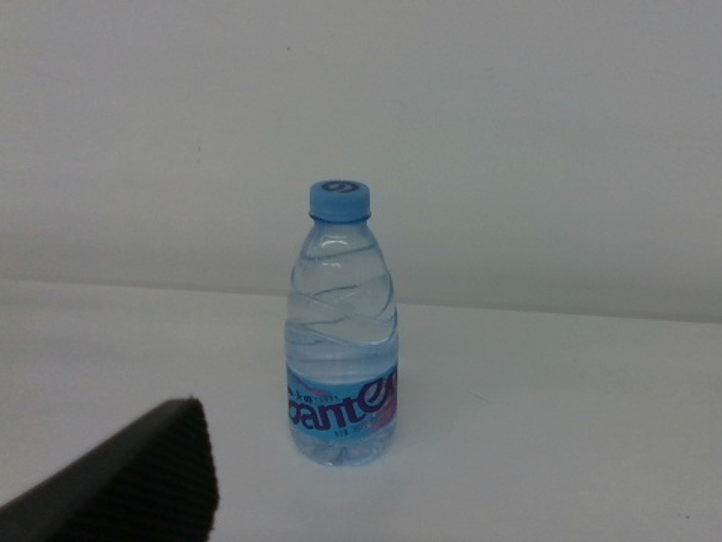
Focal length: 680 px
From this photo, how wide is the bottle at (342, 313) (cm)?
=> Looks like 6.0 cm.
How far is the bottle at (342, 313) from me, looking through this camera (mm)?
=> I'd say 363 mm.
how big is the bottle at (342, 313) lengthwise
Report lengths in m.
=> Roughly 0.165 m at its longest.
